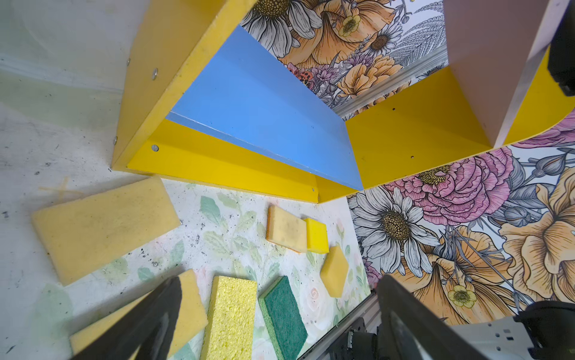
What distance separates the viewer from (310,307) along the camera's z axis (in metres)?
0.449

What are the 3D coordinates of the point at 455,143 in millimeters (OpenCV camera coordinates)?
(368, -58, 425)

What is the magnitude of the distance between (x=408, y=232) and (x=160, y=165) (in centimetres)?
81.0

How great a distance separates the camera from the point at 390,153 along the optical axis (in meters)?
0.505

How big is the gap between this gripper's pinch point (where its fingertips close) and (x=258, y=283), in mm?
303

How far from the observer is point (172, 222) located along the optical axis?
0.880 feet

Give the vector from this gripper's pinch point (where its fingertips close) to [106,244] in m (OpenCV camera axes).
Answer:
(-0.181, 0.019, 0.117)

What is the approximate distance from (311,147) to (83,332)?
0.352m

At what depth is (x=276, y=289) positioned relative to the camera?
36.8cm

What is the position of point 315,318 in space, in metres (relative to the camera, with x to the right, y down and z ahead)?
(0.079, 0.303, 0.452)

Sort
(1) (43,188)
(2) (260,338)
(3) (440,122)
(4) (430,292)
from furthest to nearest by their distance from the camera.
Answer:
(4) (430,292) > (3) (440,122) > (2) (260,338) > (1) (43,188)

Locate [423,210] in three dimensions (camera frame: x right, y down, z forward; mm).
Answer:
(510, 122, 718)

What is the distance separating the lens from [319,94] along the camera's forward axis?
858 millimetres

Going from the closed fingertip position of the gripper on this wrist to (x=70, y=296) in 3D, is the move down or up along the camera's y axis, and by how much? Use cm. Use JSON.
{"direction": "down", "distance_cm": 6.1}

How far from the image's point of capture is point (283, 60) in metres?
0.675

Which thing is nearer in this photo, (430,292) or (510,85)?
(510,85)

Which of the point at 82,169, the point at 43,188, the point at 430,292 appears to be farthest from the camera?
the point at 430,292

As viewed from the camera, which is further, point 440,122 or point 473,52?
point 440,122

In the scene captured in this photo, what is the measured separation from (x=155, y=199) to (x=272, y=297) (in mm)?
244

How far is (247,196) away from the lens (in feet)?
1.352

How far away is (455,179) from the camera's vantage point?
674 mm

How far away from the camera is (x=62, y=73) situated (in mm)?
246

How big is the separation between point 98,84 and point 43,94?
0.186 ft

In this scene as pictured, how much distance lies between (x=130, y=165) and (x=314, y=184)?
46.5cm

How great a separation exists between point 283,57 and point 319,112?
1.010 ft

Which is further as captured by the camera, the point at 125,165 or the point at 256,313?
the point at 256,313

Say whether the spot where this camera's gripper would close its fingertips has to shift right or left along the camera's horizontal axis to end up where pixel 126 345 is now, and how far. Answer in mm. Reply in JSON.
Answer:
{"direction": "left", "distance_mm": 46}
